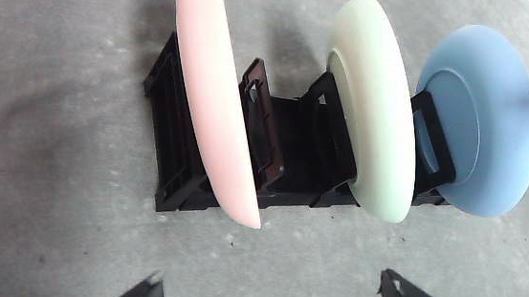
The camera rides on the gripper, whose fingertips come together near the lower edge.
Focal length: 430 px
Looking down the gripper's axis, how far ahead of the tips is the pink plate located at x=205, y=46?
130 millimetres
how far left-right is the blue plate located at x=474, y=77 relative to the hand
right: 184 millimetres
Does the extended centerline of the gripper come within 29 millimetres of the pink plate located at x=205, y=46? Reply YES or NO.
NO
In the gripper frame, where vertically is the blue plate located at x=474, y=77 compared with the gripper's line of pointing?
up: 20 millimetres
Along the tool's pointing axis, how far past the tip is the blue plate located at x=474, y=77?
303 millimetres
